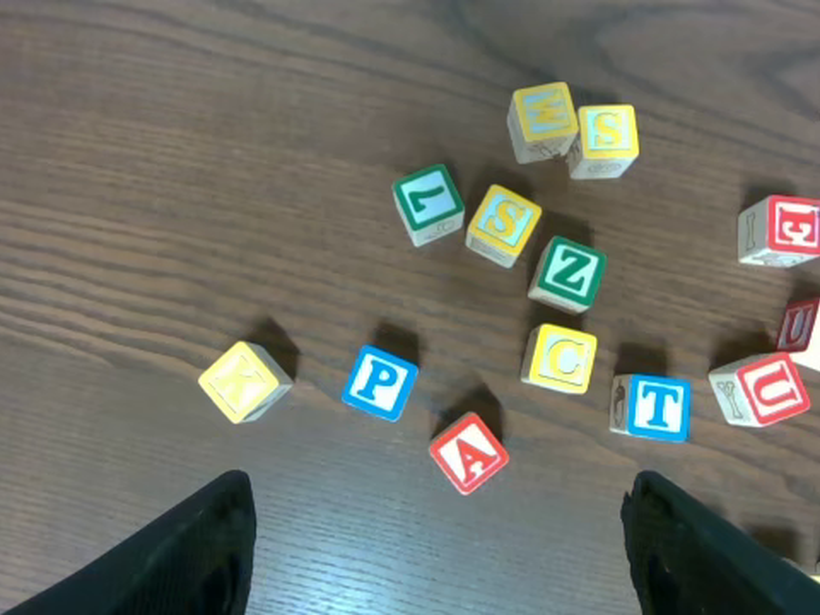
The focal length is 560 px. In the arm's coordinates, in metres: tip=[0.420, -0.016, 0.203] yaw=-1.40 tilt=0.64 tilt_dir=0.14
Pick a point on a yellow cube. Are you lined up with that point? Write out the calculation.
Yellow cube: at (508, 214)
Spot straight below the gripper: (424, 440)
Offset right in the image ≈ 0.042 m
Offset up in the image ≈ 0.116 m
Image right, in the arm's axes = (cos(yaw), sin(yaw)) = (cos(-1.40), sin(-1.40)) = (0.170, -0.985)
Image up, in the arm's axes = (-sin(yaw), cos(yaw)) = (0.985, 0.170)
Move = offset right * image right + offset up * image up = 0.042 * (0.170, -0.985) + 0.116 * (0.985, 0.170) = (0.121, -0.022) m
New position = tip + move = (0.420, -0.016) + (0.121, -0.022) = (0.541, -0.038) m
Distance to move = sqrt(0.121^2 + (-0.022)^2) = 0.123 m
Lined up (within 0.02 m)? 0.123 >= 0.02, so no
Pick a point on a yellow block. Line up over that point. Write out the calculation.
Yellow block: at (542, 103)
Spot straight below the gripper: (424, 440)
Offset right in the image ≈ 0.061 m
Offset up in the image ≈ 0.179 m
Image right, in the arm's axes = (cos(yaw), sin(yaw)) = (cos(-1.40), sin(-1.40)) = (0.170, -0.985)
Image up, in the arm's axes = (-sin(yaw), cos(yaw)) = (0.985, 0.170)
Move = offset right * image right + offset up * image up = 0.061 * (0.170, -0.985) + 0.179 * (0.985, 0.170) = (0.187, -0.030) m
New position = tip + move = (0.420, -0.016) + (0.187, -0.030) = (0.607, -0.046) m
Distance to move = sqrt(0.187^2 + (-0.030)^2) = 0.189 m
Lined up before the move (within 0.02 m)? 0.189 >= 0.02, so no
